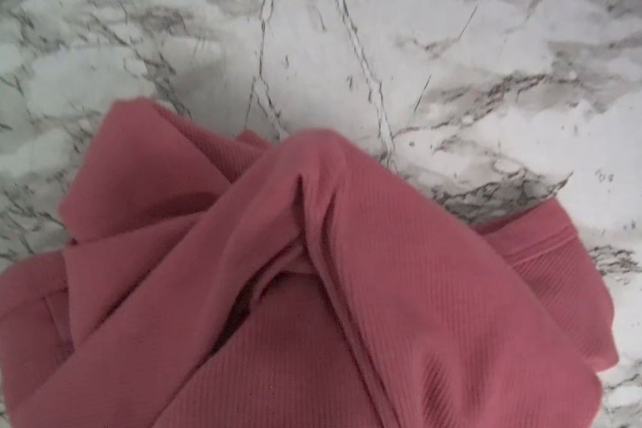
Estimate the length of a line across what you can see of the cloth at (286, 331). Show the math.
Real size: about 22.9 cm
Edge pixels: (2, 386), (597, 271)
Size in pixels = sqrt((597 - 2)^2 + (386 - 271)^2) = 606 px
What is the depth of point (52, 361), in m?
0.144
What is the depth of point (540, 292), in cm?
16.7
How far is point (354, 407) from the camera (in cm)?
11.6
